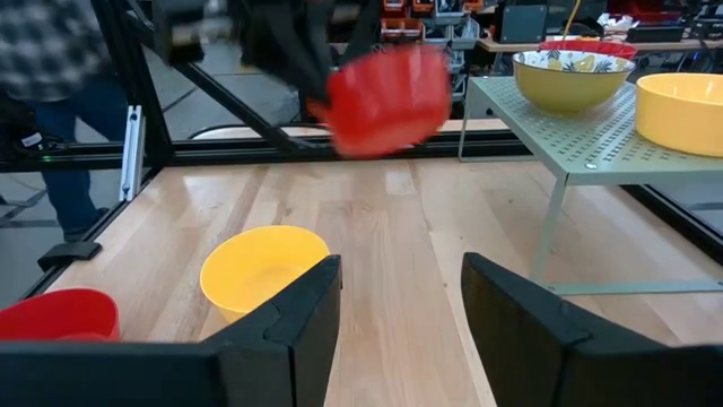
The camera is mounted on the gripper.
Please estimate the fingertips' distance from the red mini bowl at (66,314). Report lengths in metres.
0.354

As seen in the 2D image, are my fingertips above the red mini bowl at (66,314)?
yes

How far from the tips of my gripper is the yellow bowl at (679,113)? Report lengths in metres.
0.327

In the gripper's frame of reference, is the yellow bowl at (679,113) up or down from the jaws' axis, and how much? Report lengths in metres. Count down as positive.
-0.022

